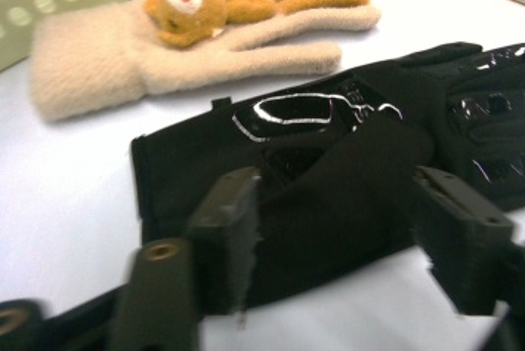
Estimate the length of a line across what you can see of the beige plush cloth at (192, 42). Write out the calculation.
True size ≈ 19.0 cm
Endpoints: (32, 70), (377, 11)
Size in pixels = sqrt((377 - 32)^2 + (70 - 11)^2) = 350 px
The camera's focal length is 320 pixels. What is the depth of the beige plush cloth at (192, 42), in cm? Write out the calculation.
Depth = focal length * true size / size in pixels = 320 * 19.0 / 350 = 17.4 cm
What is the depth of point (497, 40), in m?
0.199
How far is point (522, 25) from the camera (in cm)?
20.6
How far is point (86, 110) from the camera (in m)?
0.164
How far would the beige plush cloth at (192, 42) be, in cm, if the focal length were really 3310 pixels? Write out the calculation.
Depth = focal length * true size / size in pixels = 3310 * 19.0 / 350 = 179.7 cm
